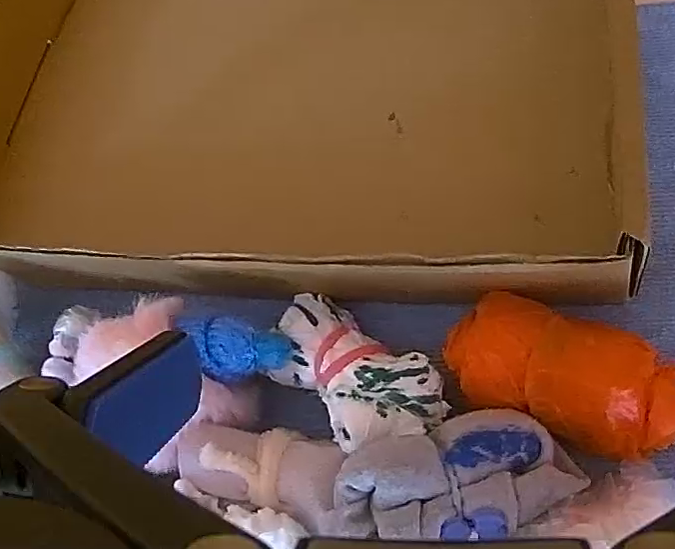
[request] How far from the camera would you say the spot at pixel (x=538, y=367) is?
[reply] 19.3 cm
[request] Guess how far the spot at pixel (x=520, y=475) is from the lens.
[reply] 18.8 cm
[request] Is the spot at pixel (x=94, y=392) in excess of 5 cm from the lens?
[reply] Yes
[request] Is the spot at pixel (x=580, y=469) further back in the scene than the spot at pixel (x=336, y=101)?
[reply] No
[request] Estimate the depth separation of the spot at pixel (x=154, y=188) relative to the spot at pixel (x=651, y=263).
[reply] 7.2 cm
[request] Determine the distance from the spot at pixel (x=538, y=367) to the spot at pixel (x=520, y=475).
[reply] 2.9 cm
